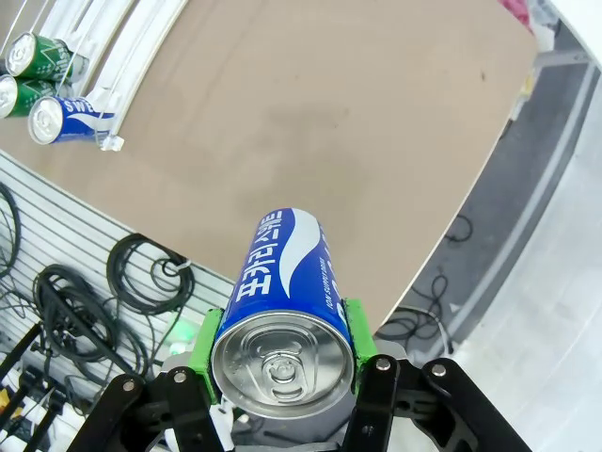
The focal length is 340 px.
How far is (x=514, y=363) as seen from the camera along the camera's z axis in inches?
46.59

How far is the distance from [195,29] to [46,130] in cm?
23.2

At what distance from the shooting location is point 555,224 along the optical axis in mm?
1325

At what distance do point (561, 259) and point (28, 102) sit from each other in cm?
175.6

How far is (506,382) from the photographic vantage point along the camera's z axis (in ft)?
3.84

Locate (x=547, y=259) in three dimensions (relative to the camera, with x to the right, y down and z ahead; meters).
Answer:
(1.135, 0.119, 1.288)

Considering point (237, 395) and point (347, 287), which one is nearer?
point (237, 395)

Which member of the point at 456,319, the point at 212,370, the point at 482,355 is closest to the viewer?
the point at 212,370

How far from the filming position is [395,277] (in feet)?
1.66

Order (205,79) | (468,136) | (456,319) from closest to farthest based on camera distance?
(205,79)
(468,136)
(456,319)

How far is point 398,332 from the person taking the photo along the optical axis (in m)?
1.56

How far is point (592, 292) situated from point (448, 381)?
4.556 ft

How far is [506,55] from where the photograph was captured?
1.366 ft

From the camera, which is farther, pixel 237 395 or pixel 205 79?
pixel 205 79

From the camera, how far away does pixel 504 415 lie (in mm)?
1067

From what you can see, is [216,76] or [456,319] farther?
[456,319]

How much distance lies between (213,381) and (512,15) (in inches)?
24.44

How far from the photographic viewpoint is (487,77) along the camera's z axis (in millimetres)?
426

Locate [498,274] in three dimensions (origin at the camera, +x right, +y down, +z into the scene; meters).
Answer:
(0.995, 0.207, 1.531)

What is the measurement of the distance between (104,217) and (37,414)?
0.62m

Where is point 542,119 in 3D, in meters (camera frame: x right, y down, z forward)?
(1.220, -0.580, 1.362)

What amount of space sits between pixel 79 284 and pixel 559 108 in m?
2.11

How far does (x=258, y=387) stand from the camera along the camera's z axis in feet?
0.40
